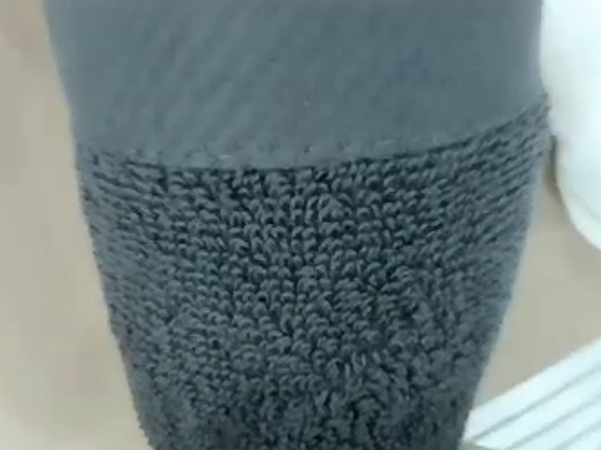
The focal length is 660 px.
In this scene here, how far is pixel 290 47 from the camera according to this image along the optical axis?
0.218 feet

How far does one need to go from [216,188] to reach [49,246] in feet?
0.725

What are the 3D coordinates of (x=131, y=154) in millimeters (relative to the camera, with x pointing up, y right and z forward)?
(8, -20, 76)

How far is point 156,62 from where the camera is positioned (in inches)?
2.74

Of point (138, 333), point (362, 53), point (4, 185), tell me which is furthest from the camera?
point (4, 185)

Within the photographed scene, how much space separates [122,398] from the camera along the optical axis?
0.296 m

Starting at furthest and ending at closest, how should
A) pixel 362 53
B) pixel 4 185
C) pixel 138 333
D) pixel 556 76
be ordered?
pixel 4 185 → pixel 556 76 → pixel 138 333 → pixel 362 53

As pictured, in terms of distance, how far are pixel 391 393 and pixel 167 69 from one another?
2.01 inches

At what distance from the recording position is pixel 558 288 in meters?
0.308

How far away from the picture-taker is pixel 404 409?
0.290 feet

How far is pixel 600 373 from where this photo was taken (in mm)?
501

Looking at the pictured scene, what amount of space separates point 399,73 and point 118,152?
0.034m

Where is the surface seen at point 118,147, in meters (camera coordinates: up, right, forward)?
(0.009, -0.022, 0.076)

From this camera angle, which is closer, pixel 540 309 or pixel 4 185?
pixel 4 185

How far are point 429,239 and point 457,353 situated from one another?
2.0cm

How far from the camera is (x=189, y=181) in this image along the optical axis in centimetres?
7.4

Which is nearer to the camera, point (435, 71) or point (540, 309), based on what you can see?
point (435, 71)

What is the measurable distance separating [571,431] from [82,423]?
1.347ft

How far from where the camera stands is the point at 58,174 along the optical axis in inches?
10.33

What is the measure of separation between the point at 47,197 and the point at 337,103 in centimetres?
22.5

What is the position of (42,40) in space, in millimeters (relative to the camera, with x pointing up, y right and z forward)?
(75, -105, 246)

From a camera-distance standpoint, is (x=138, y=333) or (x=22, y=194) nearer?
(x=138, y=333)

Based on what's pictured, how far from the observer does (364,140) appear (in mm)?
71
